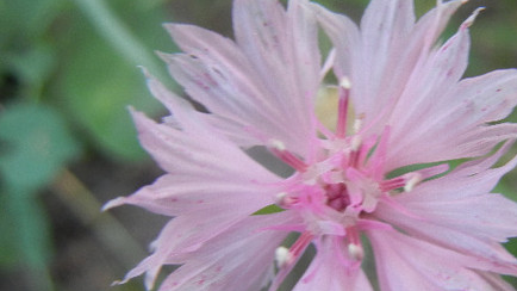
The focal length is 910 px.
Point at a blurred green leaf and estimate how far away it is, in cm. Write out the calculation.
Pixel: (104, 92)
Endpoints: (79, 26), (129, 158)
Size in the image = √((129 - 79)² + (158 - 26)²) = 141 px
Physical size ≈ 1.9 cm
Distance = focal length × physical size / size in the image = 910 × 1.9 / 141 = 12.3 cm
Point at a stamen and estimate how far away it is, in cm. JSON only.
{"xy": [288, 260], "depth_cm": 8.1}
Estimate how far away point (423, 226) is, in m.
0.084
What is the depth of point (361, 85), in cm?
8.4
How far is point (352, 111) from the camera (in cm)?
8.7
